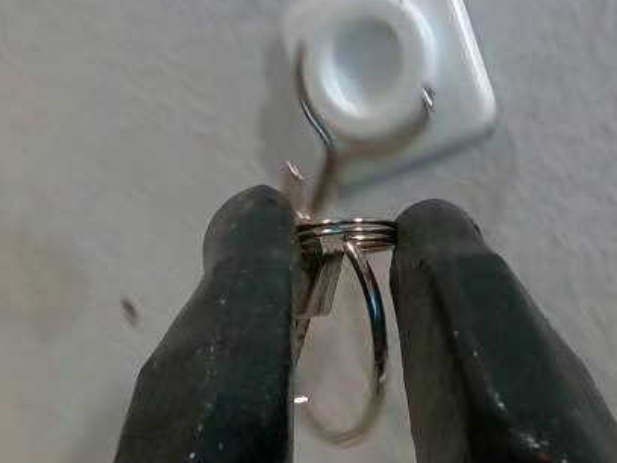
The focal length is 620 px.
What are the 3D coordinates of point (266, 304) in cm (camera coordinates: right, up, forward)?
(-0.5, -0.8, 7.0)

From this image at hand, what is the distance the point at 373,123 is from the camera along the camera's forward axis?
127mm

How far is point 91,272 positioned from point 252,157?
0.264 ft

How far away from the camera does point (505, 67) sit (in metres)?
0.120

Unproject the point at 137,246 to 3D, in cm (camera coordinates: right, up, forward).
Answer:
(-5.2, -0.4, 18.8)

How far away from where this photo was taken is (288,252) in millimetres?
83

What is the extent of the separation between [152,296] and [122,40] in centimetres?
7.7

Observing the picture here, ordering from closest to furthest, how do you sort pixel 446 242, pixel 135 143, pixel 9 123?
pixel 446 242, pixel 135 143, pixel 9 123

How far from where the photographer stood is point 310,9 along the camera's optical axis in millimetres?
137

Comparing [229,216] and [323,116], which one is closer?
[229,216]

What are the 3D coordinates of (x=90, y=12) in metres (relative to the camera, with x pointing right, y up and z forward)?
(-0.067, 0.067, 0.184)

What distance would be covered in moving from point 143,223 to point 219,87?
5.1 cm

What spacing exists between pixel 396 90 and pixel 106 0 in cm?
10.2

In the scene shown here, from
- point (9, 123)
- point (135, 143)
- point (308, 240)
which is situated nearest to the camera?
point (308, 240)

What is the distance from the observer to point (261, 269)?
7.6 cm

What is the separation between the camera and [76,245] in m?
0.205

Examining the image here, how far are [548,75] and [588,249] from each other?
0.034 m

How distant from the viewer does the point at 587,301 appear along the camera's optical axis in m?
0.120

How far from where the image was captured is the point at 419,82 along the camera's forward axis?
122mm

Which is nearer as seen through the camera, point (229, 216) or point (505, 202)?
point (229, 216)

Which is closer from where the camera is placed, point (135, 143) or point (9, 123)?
point (135, 143)

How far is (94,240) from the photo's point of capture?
0.199m

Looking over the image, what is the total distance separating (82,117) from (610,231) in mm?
155
